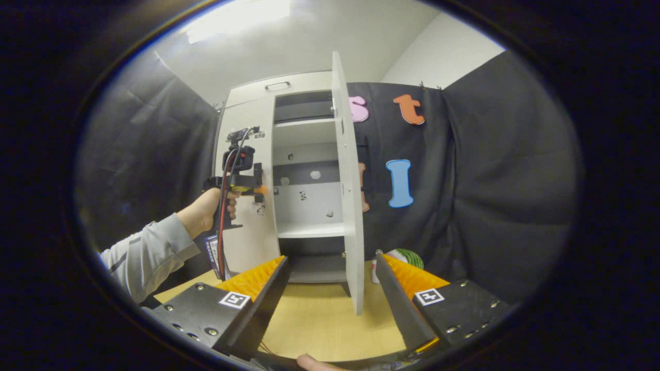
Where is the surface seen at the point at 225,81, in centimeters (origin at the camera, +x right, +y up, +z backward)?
(-147.2, 171.8, -144.6)

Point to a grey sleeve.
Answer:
(144, 257)

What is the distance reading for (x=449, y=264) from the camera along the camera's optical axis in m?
0.935

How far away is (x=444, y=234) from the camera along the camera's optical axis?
3.162ft

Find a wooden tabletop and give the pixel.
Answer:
(320, 319)

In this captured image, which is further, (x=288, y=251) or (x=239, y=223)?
(x=288, y=251)

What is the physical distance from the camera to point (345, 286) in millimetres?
608

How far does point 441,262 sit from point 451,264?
0.309 feet

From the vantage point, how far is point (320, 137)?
31.24 inches

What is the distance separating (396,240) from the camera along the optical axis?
977 mm

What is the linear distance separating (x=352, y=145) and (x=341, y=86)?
0.176 m

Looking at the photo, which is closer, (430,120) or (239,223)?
(239,223)

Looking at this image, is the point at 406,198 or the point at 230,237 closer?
the point at 230,237

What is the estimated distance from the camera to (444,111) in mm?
863

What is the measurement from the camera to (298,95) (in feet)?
2.027

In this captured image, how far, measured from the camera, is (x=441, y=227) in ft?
3.100

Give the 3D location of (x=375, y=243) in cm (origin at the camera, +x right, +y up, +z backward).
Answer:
(28.5, -40.0, -98.8)

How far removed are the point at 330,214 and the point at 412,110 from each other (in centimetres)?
96.8

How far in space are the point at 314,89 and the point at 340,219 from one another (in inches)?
29.62
